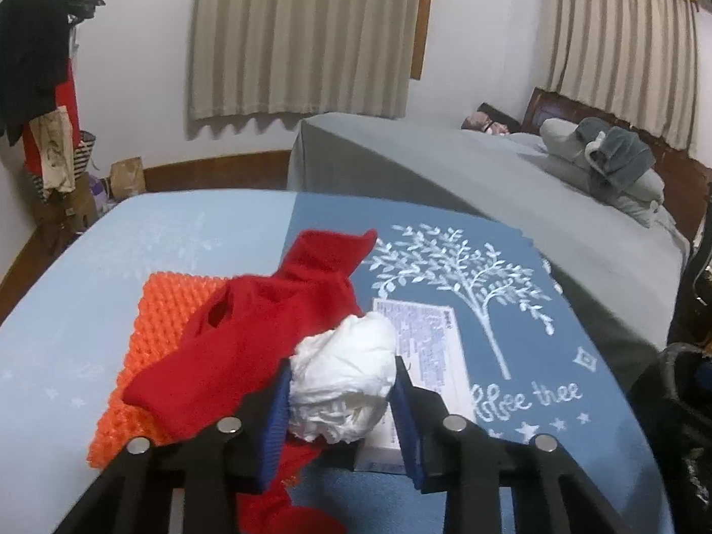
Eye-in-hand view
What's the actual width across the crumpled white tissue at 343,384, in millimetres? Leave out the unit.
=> 36
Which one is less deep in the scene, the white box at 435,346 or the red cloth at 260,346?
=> red cloth
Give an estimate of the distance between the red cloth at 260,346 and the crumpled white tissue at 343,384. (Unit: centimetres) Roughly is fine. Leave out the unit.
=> 4
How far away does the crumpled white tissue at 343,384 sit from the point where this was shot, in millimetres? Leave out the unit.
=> 97
